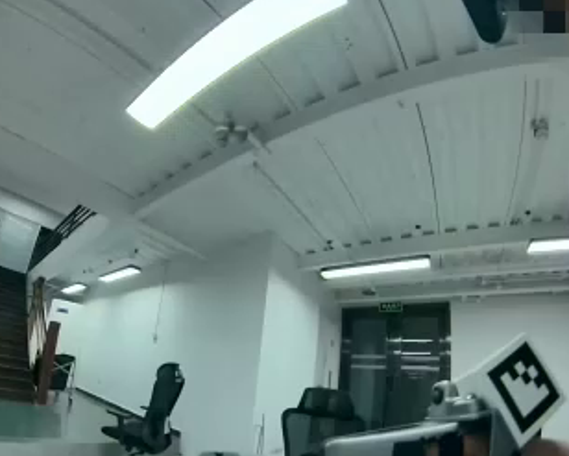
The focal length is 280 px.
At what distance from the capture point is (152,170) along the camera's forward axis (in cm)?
245.8

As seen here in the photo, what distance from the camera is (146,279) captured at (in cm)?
429.5

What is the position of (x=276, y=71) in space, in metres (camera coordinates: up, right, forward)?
(0.955, -0.020, 1.719)

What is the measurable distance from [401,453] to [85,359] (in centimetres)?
631.8

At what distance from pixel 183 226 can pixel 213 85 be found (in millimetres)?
1924

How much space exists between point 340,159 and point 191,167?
1231 mm

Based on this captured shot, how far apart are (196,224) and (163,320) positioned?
5.108ft

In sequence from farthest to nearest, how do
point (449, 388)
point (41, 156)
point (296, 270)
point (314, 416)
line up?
1. point (296, 270)
2. point (41, 156)
3. point (314, 416)
4. point (449, 388)

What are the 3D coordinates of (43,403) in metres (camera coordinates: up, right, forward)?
(-2.260, -3.329, 2.411)

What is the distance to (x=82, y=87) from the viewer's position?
5.399ft

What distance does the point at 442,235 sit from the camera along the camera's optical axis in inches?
123.99

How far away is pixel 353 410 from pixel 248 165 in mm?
2025

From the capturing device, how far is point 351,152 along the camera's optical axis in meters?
2.292

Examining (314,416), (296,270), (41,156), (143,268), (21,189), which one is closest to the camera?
(314,416)

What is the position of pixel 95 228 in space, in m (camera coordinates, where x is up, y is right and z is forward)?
(0.136, -2.504, 3.293)

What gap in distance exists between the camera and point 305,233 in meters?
3.412

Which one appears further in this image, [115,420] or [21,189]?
[21,189]

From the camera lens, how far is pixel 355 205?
2.890 metres

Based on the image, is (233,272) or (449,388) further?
(233,272)

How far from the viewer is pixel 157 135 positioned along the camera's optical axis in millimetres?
2121

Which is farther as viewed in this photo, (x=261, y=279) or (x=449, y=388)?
(x=261, y=279)

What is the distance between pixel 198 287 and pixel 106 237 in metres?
1.434

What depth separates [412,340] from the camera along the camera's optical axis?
4403 mm
